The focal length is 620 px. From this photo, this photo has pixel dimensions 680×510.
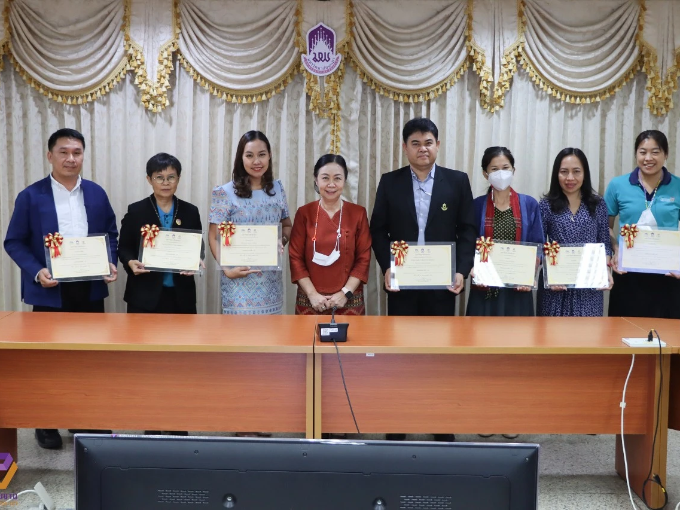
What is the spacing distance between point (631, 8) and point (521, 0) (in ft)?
2.26

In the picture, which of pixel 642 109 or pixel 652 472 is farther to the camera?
pixel 642 109

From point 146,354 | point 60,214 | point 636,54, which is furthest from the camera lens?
point 636,54

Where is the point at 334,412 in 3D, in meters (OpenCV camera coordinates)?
(-0.02, 0.61, 2.40)

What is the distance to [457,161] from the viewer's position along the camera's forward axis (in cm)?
403

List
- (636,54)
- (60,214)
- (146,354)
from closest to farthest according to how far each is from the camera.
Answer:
(146,354) < (60,214) < (636,54)

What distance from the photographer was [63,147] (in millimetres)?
3147

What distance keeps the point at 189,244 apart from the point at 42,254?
2.56ft

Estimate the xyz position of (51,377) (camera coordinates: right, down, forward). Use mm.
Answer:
(-1105, 469, 2390)

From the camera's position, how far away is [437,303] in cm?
324

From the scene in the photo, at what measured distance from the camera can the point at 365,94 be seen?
3.99 meters

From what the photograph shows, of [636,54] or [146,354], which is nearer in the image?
[146,354]

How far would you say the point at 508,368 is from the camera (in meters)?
2.38

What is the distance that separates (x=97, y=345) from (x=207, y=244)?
6.41ft

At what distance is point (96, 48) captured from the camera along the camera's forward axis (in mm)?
3895

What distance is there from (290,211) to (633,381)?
2.37 meters

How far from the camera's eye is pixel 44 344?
2241 mm

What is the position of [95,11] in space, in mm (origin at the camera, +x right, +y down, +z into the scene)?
(-1527, -1519, 3899)

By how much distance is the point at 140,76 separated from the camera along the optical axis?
3859 mm

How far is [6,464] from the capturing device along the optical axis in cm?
258

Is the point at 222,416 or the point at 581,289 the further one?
the point at 581,289

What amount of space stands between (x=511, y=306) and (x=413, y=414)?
110cm

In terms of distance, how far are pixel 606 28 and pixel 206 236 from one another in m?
2.86
